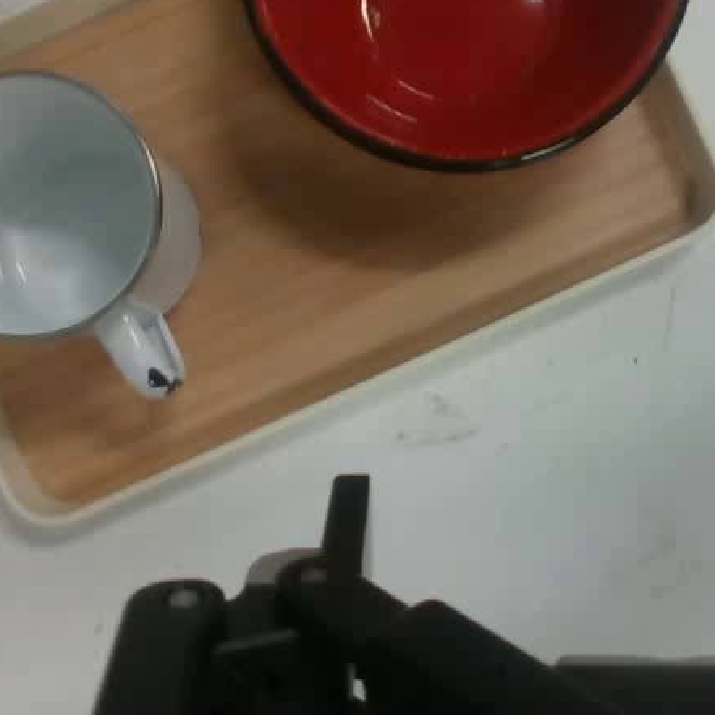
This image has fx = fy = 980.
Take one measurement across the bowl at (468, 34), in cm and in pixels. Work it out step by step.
Actual span: about 13.9 cm
Opposite edges: (267, 55), (665, 55)
Apparent span = 665 - 267 = 398 px
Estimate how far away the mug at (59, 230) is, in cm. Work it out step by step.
Actual span: about 8.0 cm
Opposite edges: (18, 336), (109, 104)
Apparent span = sqrt((109 - 18)^2 + (336 - 104)^2) = 249 px
Depth = focal length * actual span / apparent span = 980 * 8.0 / 249 = 31.5 cm
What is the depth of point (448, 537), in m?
0.393
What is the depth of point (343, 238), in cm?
39.8
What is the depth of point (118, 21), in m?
0.401
